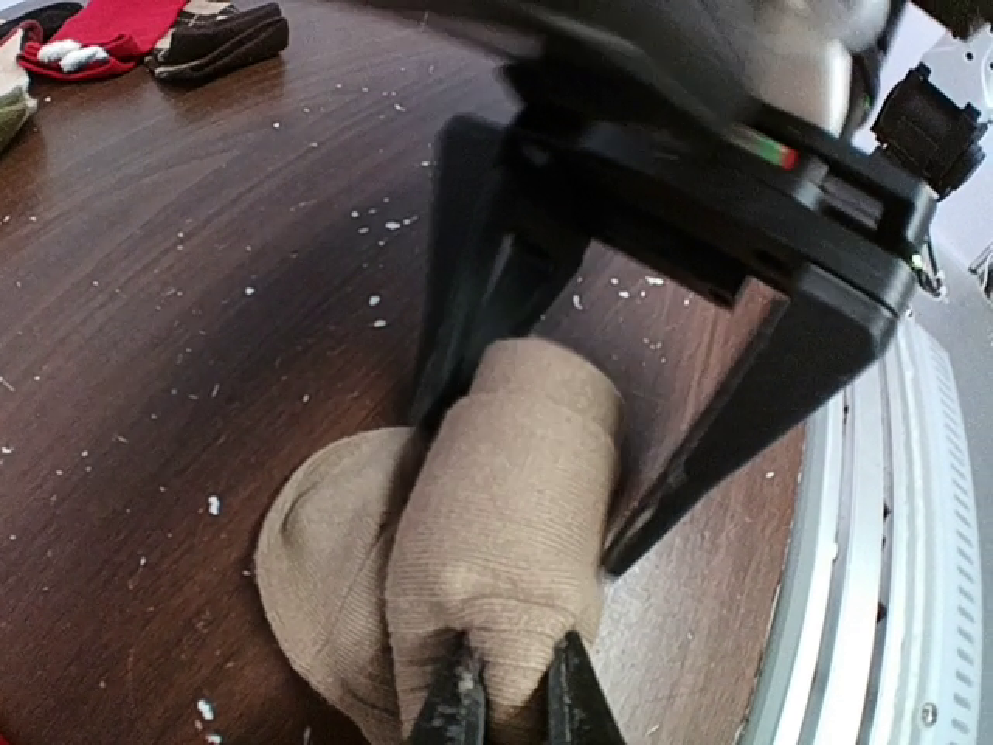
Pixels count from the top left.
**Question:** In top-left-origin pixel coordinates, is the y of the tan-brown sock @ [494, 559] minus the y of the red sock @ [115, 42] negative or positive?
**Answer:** positive

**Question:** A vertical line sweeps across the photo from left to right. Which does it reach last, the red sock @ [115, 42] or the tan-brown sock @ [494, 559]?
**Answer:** the tan-brown sock

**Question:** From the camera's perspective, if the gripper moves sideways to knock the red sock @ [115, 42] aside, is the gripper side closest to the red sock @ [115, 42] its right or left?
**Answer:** left

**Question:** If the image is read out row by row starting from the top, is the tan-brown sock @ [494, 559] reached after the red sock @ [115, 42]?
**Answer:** yes

